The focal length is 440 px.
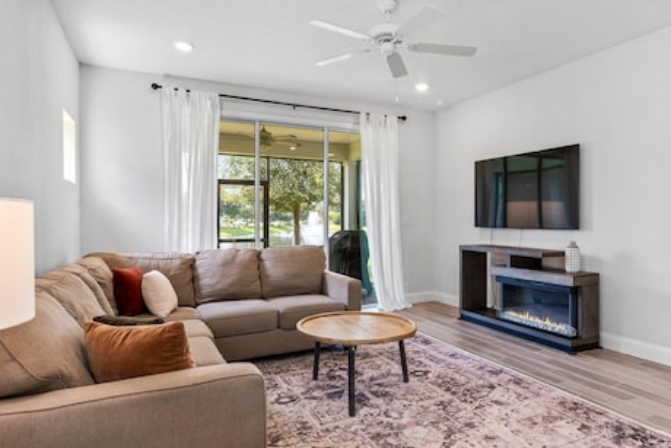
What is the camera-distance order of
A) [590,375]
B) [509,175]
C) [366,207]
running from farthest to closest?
[366,207] > [509,175] > [590,375]

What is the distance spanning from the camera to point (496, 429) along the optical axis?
7.83 ft

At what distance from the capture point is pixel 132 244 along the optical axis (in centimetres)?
470

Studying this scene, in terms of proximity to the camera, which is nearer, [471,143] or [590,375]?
[590,375]

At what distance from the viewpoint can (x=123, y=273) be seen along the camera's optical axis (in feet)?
11.5

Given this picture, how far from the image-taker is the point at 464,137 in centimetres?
563

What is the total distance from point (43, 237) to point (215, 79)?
8.32ft

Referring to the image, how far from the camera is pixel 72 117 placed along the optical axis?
4.13 meters

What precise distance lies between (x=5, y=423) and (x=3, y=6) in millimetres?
1969

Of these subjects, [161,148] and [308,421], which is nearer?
[308,421]

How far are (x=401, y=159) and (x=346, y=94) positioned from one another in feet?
4.04

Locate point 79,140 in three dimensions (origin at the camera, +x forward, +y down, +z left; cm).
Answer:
(448, -80, 245)

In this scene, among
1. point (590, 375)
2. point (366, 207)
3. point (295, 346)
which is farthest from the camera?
point (366, 207)

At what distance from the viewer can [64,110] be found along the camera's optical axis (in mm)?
3764

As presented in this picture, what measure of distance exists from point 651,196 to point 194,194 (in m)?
4.26

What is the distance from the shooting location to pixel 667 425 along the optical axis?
235cm

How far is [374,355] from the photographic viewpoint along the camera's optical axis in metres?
3.76

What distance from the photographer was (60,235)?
11.9 ft

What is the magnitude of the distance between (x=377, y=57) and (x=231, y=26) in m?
1.28

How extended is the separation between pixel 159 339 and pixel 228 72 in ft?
11.7

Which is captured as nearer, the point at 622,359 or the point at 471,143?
the point at 622,359

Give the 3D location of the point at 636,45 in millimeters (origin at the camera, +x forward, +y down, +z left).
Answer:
(3538, -1482, -2513)

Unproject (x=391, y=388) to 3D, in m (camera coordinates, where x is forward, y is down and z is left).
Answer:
(3.02, 1.14, -0.39)
